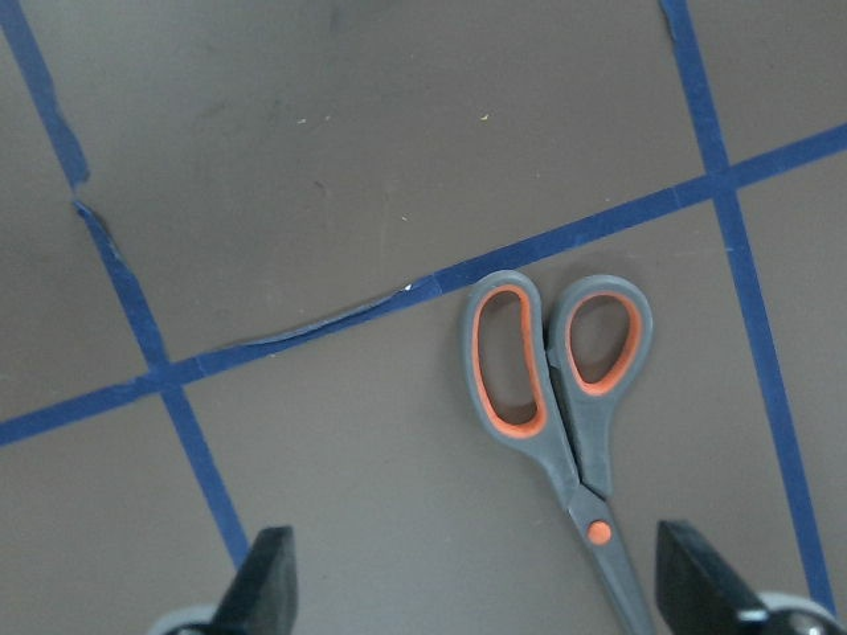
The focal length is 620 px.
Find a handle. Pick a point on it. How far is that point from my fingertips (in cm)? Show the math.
Where the fingertips would meet: at (471, 540), depth: about 16.0 cm
Handle: at (539, 437), depth: about 26.1 cm
Ahead = object depth - fingertip depth = 26.1 - 16.0 = 10.1 cm
Right of the fingertips: about 3.6 cm
Down from the fingertips: about -0.8 cm
Total distance = sqrt(ahead^2 + right^2 + down^2) = sqrt(10.1^2 + 3.6^2 + (-0.8)^2) = 10.8 cm
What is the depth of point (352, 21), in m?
0.233
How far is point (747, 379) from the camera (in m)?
0.261
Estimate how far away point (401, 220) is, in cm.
24.5
